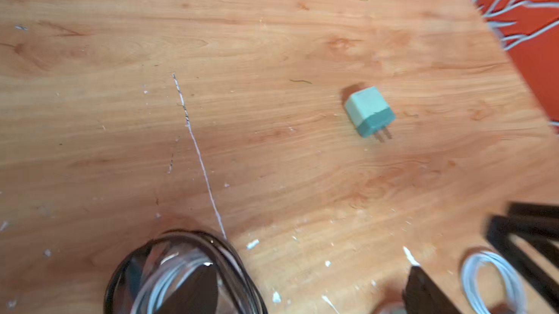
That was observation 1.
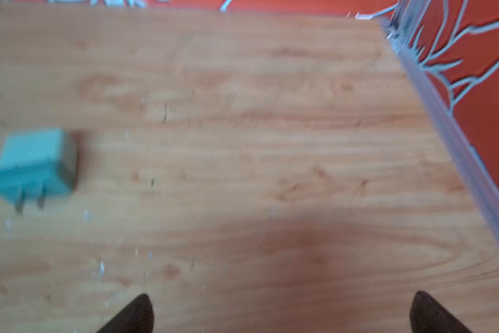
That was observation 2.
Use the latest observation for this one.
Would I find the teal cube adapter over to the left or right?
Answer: Left
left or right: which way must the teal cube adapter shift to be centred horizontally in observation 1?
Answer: Left
